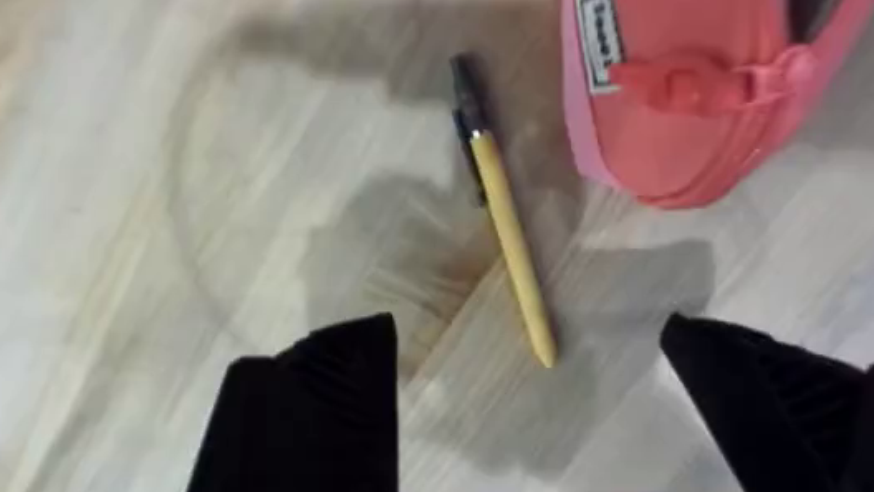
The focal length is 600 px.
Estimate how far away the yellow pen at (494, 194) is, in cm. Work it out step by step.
True size ≈ 14.3 cm
Edge pixels: (456, 57), (543, 365)
Apparent size = √((543 - 456)² + (365 - 57)²) = 320 px
Distance from the camera = focal length × true size / apparent size = 600 × 14.3 / 320 = 26.8 cm
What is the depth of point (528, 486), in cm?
30.8
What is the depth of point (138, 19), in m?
0.263
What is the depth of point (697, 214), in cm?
26.8
